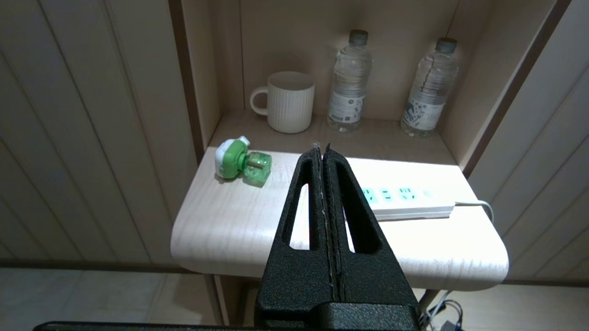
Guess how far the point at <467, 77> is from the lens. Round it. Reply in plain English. Close to 52 centimeters.
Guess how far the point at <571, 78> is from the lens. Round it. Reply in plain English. Close to 66 centimeters.
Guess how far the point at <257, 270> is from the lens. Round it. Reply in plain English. Close to 39 centimeters.
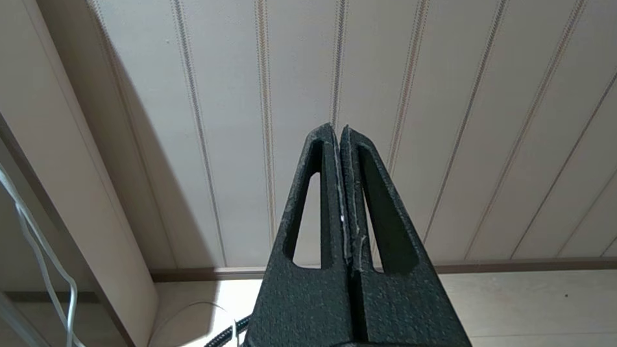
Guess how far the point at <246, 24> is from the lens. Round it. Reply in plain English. Close to 64 centimeters.
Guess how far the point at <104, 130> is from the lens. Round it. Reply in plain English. Close to 78 centimeters.
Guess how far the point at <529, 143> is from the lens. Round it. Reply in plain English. Close to 81 centimeters.
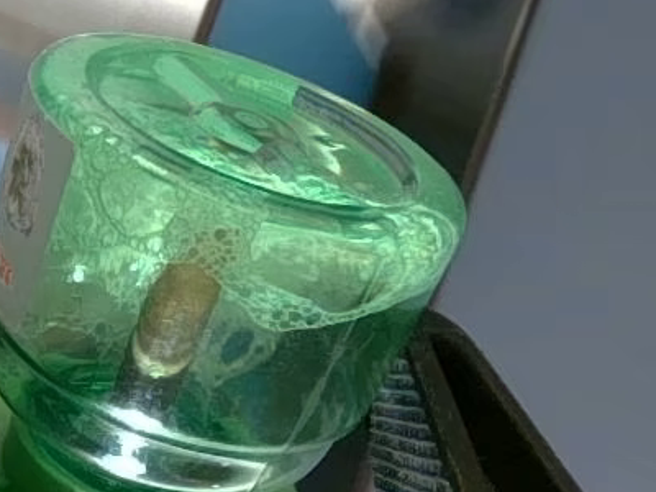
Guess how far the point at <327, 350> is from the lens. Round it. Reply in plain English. Close to 10 centimeters.
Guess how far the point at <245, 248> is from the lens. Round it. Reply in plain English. Close to 9 centimeters.
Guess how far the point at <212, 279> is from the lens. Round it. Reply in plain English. Close to 9 centimeters.
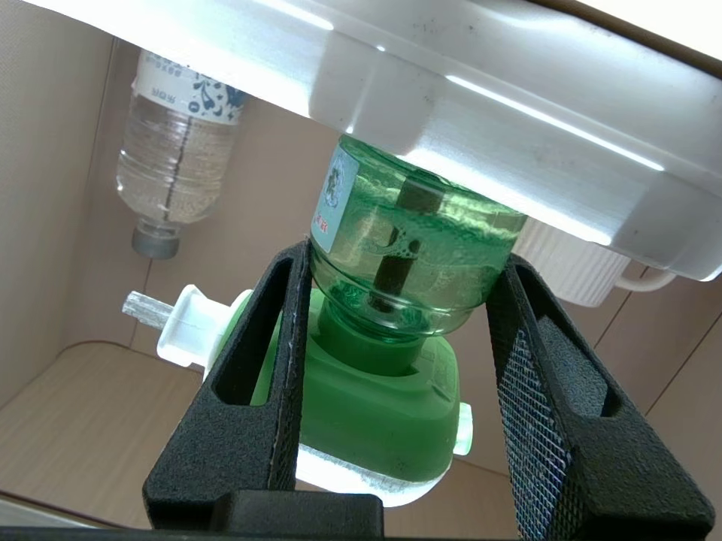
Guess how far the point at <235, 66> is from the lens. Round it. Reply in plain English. Close to 9 centimeters.
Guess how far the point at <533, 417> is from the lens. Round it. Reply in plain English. Close to 9 centimeters.
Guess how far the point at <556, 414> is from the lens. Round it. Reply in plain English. Close to 8 centimeters.
